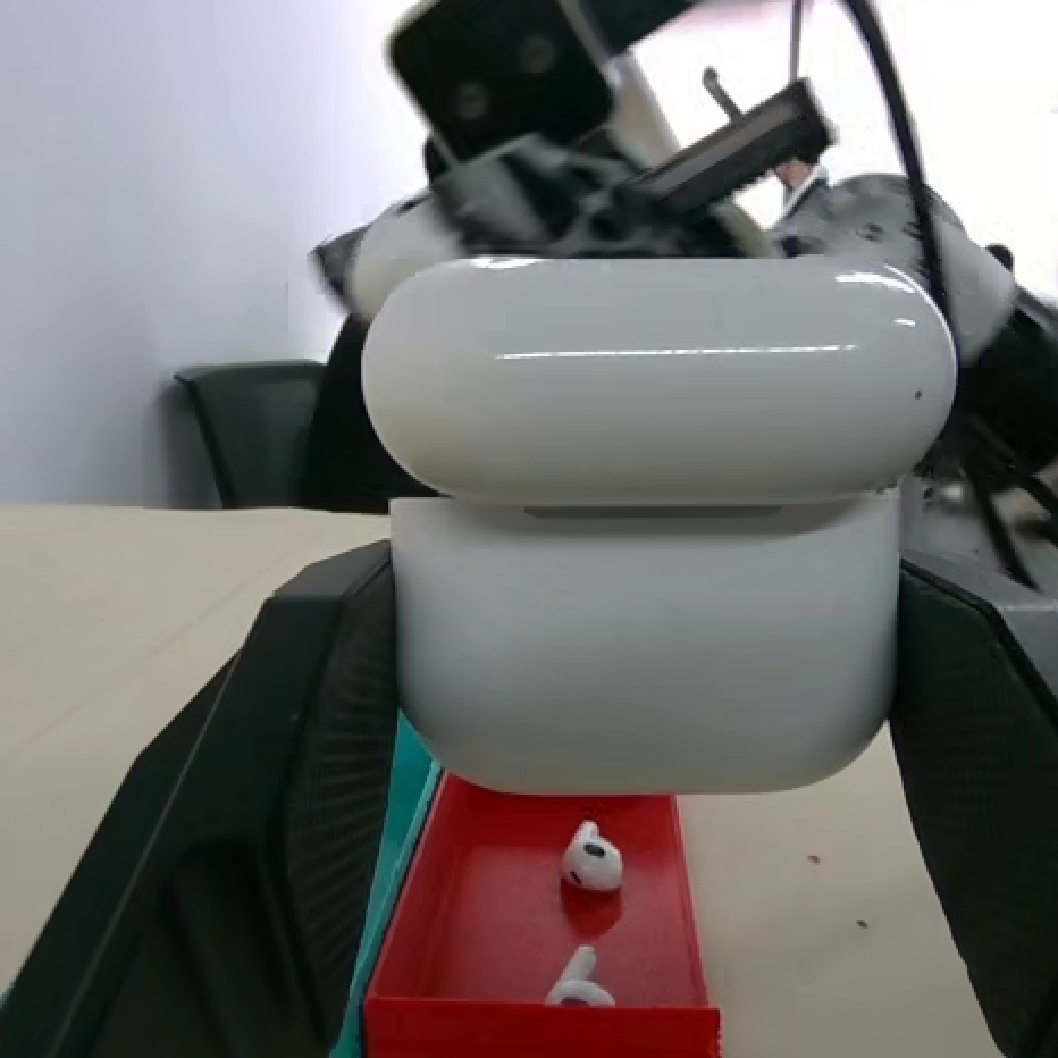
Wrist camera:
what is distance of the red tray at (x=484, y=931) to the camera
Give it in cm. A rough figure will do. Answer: 27 centimetres.
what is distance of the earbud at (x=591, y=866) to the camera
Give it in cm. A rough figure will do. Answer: 28 centimetres.
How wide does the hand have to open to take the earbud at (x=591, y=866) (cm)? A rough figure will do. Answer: 2 centimetres.
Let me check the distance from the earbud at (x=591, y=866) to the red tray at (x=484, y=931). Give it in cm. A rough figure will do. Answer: 4 centimetres.
